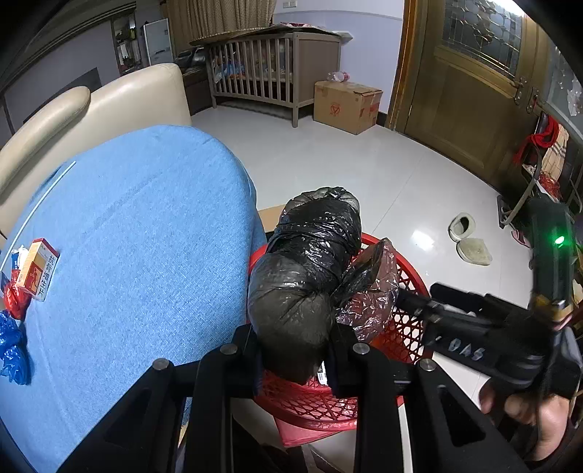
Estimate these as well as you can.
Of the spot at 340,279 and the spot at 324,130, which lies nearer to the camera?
The spot at 340,279

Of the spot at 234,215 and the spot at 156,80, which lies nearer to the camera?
The spot at 234,215

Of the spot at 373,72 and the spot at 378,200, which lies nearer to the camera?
The spot at 378,200

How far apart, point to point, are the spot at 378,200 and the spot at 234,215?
108.9 cm

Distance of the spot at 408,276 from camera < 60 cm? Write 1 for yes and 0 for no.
1

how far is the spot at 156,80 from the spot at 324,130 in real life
143.0 cm

